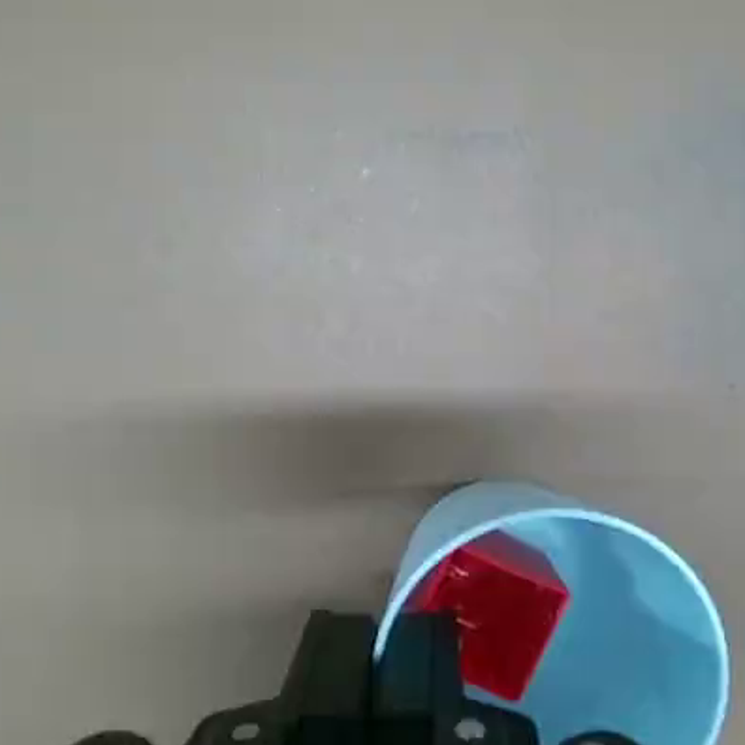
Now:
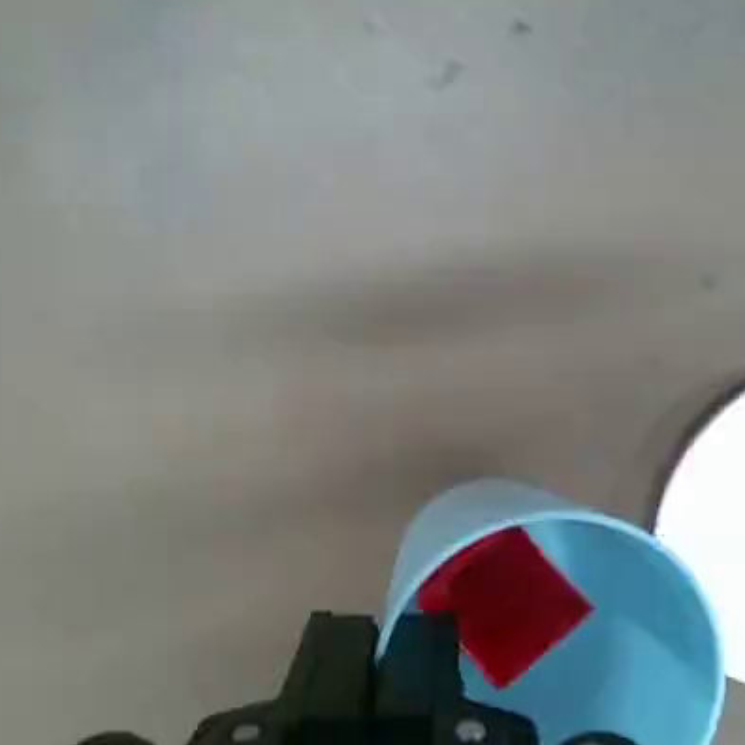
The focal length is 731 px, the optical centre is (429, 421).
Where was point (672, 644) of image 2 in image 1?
moved
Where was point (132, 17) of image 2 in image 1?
[742, 137]
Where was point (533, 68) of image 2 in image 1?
out of view
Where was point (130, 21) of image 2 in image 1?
[738, 141]
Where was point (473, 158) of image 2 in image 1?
out of view
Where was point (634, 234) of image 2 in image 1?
out of view
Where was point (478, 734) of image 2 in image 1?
on the gripper
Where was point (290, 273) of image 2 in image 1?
out of view
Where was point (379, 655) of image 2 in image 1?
on the gripper
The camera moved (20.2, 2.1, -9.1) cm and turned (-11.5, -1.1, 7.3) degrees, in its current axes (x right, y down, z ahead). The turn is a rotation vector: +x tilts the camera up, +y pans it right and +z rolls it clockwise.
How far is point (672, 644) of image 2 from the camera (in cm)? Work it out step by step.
In image 1: it moved, so can't triangulate
Depth by eye ≈ 16.5 cm
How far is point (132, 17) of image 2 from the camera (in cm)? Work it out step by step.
In image 1: (742, 137)
Lens distortion: small
Corrected for the turn = (742, 137) rotated by (11.5, 1.1, -7.3) degrees = (742, -97)
Shift in x = 742 - 132 = 610 px
Pixels from centre = 742 - 429 = 313 px
Depth = (focal length × move right - pixels from centre × move ahead) / shift = (731 × 20.2 - 313 × (-9.1)) / 610 = (14766.2 - (-2848.3)) / 610 = 17614.5 / 610 = 28.9 cm
